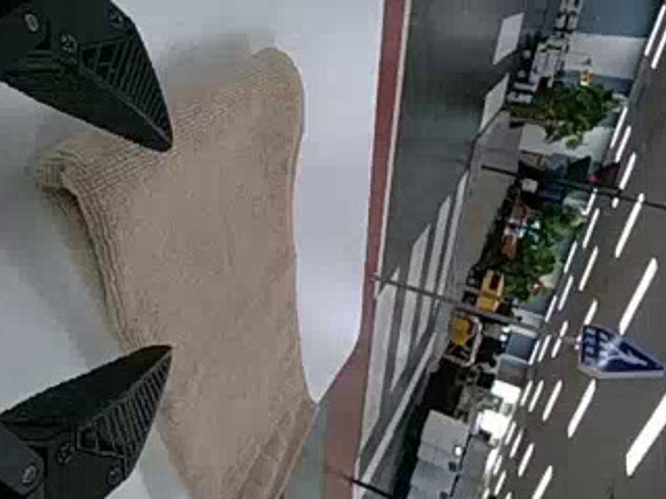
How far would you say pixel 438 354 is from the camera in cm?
895.9

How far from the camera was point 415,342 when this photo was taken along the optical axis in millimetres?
6503

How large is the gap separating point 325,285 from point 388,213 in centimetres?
298.7

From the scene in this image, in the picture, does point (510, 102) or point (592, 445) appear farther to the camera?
point (510, 102)

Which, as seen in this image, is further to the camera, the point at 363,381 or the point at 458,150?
the point at 458,150

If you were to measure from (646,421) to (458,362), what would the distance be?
4.259 m

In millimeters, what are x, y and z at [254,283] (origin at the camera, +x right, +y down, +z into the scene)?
(-60, 26, 350)

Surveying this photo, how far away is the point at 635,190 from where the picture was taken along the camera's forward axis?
8.363m

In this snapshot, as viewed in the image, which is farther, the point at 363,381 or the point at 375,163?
the point at 363,381

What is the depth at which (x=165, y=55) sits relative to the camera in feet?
0.812

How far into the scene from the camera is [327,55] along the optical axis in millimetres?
400

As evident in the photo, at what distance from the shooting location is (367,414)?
483.1 cm

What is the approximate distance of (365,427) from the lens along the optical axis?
492.6 cm

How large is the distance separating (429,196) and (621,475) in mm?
3749

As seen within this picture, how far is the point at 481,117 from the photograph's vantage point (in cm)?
641.8

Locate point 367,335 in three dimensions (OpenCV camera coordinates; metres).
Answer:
(0.302, 0.753, 3.931)

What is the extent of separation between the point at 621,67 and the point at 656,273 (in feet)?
31.247
